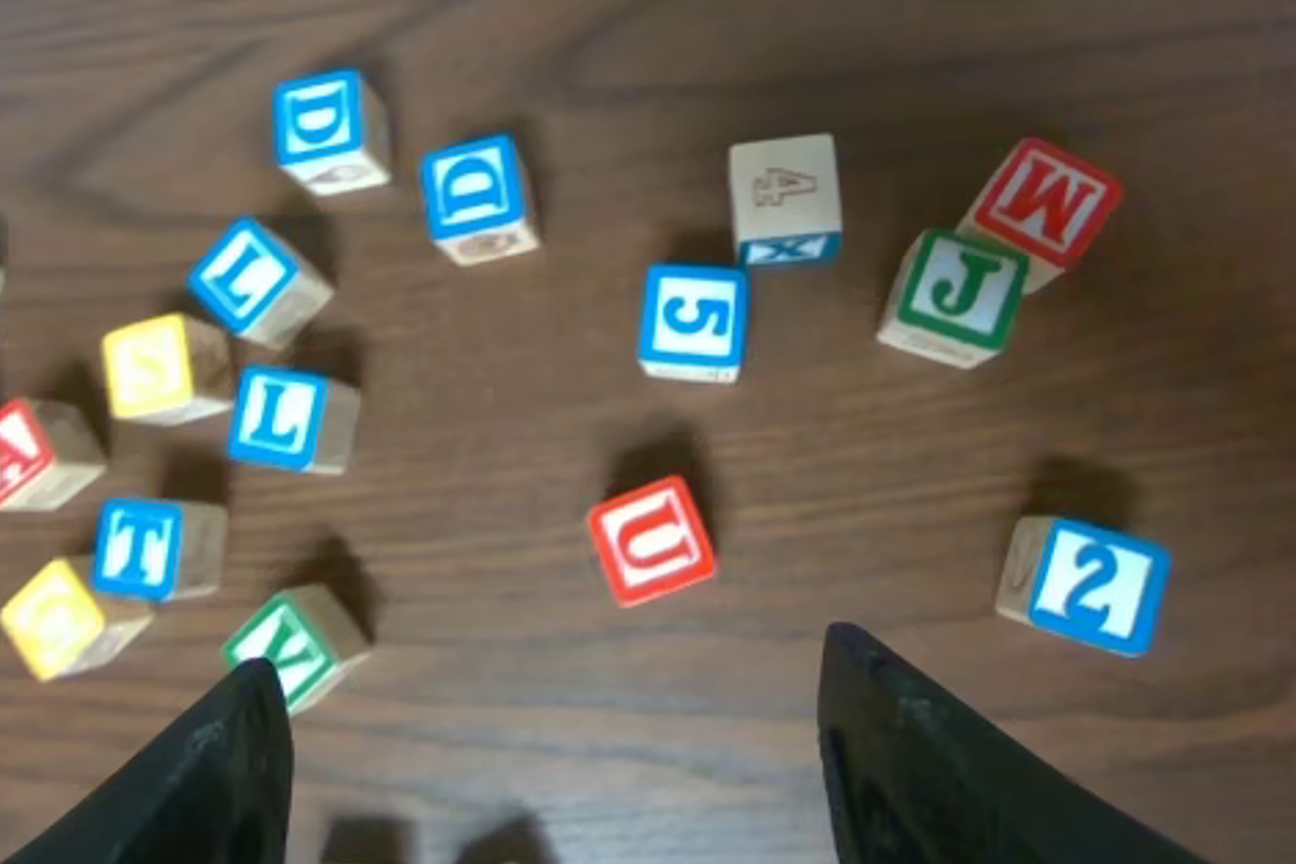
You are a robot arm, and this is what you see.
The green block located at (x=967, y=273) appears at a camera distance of 25.1 cm.
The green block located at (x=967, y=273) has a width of 3.1 cm.
